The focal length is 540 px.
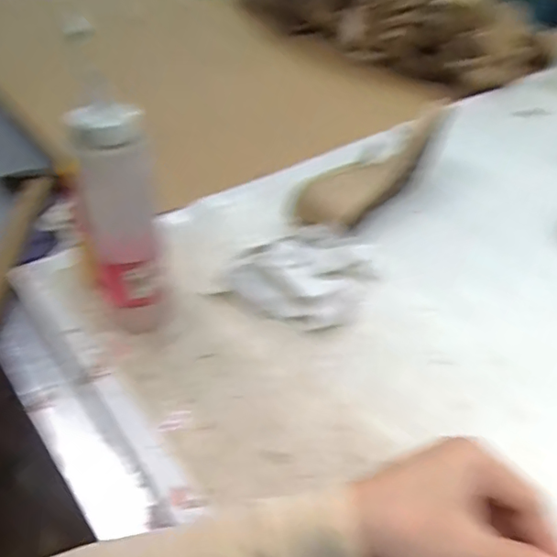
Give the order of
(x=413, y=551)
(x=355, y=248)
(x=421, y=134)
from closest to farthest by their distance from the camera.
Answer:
(x=413, y=551)
(x=355, y=248)
(x=421, y=134)

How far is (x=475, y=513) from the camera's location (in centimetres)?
26.9

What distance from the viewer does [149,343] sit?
1.552 ft

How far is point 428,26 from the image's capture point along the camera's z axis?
96.7cm

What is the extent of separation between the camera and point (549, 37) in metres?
0.99

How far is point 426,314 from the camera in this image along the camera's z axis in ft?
1.67

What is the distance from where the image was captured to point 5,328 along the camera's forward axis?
519 millimetres

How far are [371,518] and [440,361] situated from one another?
23.9cm

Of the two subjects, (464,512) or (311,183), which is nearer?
(464,512)

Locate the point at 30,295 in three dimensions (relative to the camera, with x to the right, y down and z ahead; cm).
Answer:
(-24.5, 1.7, 52.8)

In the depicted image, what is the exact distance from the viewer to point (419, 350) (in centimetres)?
47.5

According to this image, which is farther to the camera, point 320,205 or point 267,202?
point 267,202

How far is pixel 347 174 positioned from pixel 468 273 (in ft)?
0.55

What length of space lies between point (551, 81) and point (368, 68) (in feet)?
1.15

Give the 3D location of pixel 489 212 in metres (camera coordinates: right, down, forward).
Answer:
(0.253, -0.080, 0.641)

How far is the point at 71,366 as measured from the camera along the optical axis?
45.7 cm

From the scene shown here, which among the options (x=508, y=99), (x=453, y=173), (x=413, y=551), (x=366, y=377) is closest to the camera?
(x=413, y=551)

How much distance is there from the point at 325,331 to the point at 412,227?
193mm

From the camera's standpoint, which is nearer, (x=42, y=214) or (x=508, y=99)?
(x=42, y=214)

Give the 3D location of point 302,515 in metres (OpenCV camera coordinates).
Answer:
(0.012, 0.117, 0.265)

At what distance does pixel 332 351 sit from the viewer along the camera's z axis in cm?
46.4

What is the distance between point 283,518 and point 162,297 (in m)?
0.26

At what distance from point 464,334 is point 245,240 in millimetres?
273
